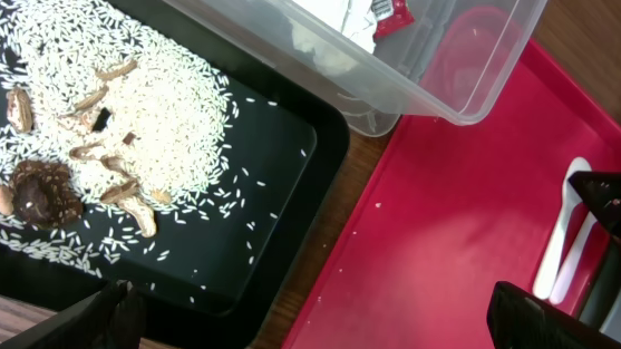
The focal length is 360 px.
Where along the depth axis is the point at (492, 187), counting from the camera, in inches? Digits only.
13.8
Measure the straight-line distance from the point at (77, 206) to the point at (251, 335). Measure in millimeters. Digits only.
144
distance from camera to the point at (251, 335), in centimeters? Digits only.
25.7
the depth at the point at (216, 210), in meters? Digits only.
0.269
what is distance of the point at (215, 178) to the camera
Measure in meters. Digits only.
0.266
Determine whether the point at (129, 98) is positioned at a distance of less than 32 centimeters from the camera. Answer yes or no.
Yes
